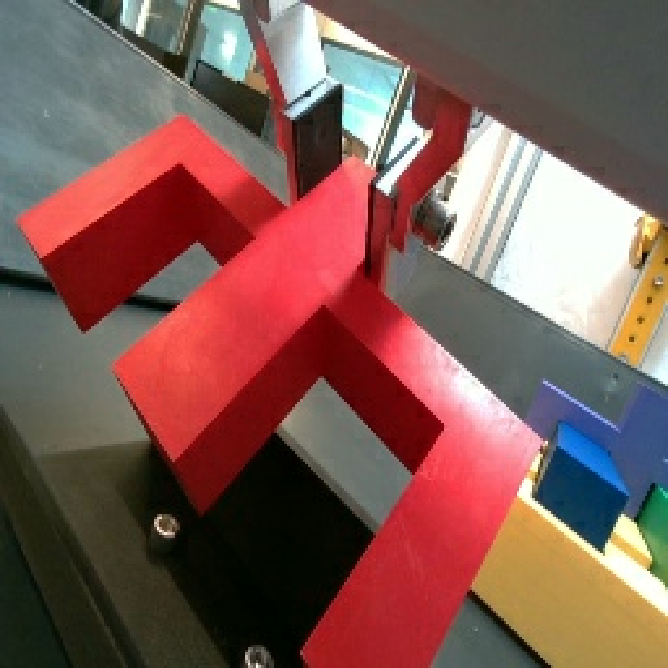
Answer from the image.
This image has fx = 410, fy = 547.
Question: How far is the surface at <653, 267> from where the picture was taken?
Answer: 49.6 centimetres.

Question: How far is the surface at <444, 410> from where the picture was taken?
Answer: 10.3 centimetres.

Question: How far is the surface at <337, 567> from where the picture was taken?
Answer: 13.9 centimetres.

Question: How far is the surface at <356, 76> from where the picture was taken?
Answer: 348.0 centimetres.

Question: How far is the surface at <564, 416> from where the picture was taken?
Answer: 34.2 centimetres.

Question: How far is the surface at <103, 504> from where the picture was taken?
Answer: 14.8 centimetres.

